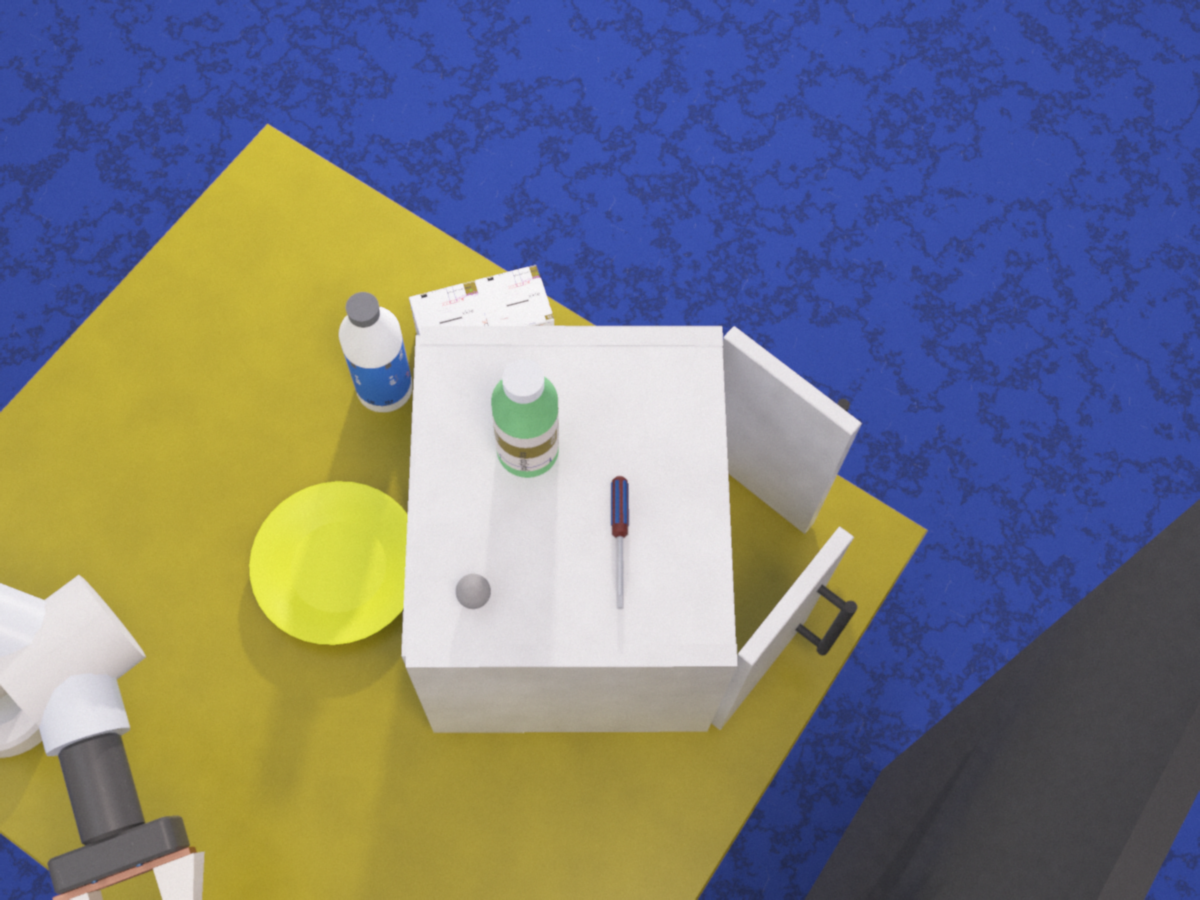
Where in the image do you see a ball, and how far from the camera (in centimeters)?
(473, 591), 109.2 centimeters

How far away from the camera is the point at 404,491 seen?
1.419 meters

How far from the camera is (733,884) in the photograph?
2155 millimetres

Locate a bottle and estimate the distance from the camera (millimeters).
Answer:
[375,354], 1337 millimeters

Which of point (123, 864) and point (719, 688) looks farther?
point (719, 688)

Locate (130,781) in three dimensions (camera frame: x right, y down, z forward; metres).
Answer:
(-0.346, 0.244, 1.058)

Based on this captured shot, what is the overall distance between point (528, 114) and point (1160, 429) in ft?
4.126

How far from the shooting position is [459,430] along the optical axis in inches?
46.11

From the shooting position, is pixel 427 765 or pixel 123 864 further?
pixel 427 765

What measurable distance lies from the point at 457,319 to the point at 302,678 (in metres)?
0.375

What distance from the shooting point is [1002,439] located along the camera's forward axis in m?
2.442

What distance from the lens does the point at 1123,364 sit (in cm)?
250.1

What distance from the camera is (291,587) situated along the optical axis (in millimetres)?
1374

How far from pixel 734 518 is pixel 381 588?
0.350m

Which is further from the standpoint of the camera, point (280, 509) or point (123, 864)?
point (280, 509)

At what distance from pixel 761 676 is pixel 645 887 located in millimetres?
218

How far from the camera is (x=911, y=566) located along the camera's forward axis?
2352mm

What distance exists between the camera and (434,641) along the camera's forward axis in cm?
110.4

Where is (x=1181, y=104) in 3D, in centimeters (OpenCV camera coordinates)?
(109.7, -65.2, 271.2)
